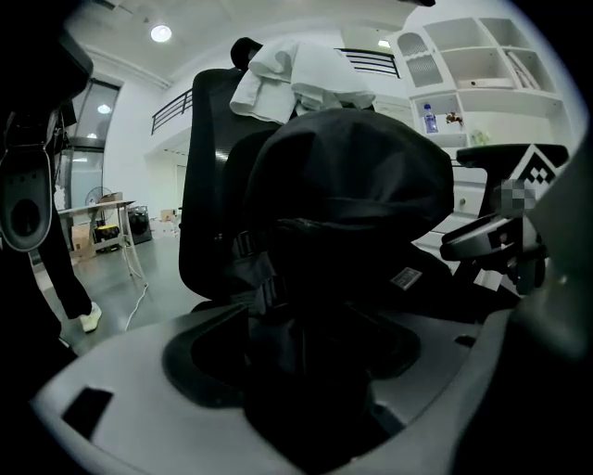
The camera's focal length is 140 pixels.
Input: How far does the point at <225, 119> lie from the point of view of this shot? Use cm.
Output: 19.0 cm.
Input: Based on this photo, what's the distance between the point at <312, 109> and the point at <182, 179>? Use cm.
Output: 578.8 cm.
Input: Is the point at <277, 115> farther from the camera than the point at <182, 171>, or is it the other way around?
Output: The point at <182, 171>.
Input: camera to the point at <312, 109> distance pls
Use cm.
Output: 22.1 cm.
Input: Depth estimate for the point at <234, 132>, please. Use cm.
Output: 19.7 cm.
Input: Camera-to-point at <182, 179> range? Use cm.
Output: 387.0 cm.
